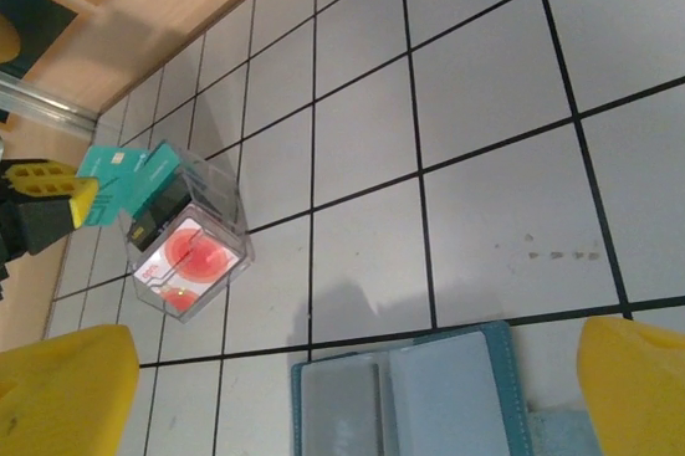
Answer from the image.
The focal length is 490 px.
Along the gripper's axis, how far is the box @ x=188, y=239 ahead of the jaws, in mm? Format: JSON
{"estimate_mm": 265}
By how much, and which way, is the teal card @ x=113, y=172 off to the side of the gripper, in mm? Format: JSON Positive means right.
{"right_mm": -194}
Lateral offset, tool tip to the box @ x=188, y=239, in mm? Format: JSON Use signs: + is right.
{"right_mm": -130}
How far is the teal card @ x=113, y=172 beyond where the jaws currently end, along the gripper axis, in mm? Format: JSON
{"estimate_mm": 294}
